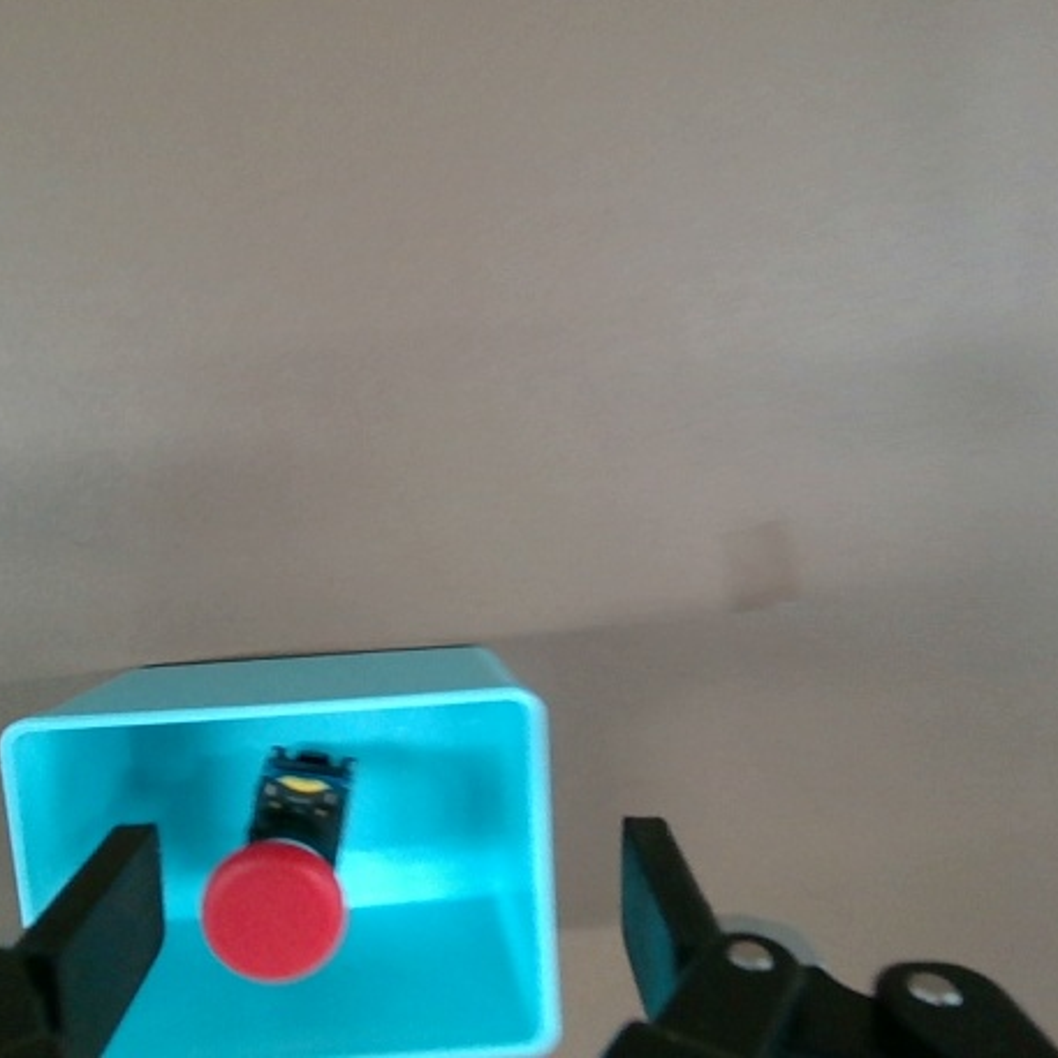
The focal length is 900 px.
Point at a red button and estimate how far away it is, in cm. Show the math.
Position in the image: (272, 901)
Opposite edges: (202, 910), (343, 910)
Size in the image = 343 − 202 = 141 px
Actual size ≈ 3.6 cm
Distance from the camera = focal length × actual size ÷ size in the image = 900 × 3.6 ÷ 141 = 23.0 cm
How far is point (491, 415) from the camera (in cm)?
29.9
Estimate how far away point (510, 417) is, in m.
0.30
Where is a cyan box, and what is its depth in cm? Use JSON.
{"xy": [441, 966], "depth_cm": 28.6}
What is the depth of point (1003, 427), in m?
0.31
